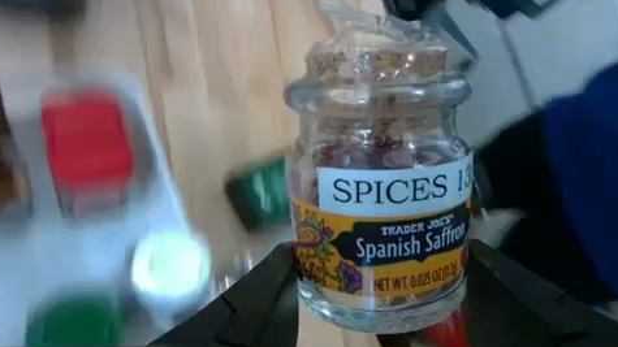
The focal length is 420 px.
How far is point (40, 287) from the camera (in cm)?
30.0
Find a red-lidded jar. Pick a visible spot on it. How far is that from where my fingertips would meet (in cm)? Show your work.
Where the fingertips would meet: pixel (375, 259), depth ≈ 11.0 cm
Red-lidded jar: pixel (86, 131), depth ≈ 27.2 cm
Forward = object depth - fingertip depth = 27.2 - 11.0 = 16.2 cm
Right of the fingertips ≈ -17.3 cm
Down from the fingertips ≈ -5.4 cm
Total distance = √(forward² + right² + down²) = √(16.2² + (-17.3)² + (-5.4)²) = 24.3 cm
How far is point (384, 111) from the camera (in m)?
0.073
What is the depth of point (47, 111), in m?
0.266
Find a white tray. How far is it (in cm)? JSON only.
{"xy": [4, 267], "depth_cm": 29.4}
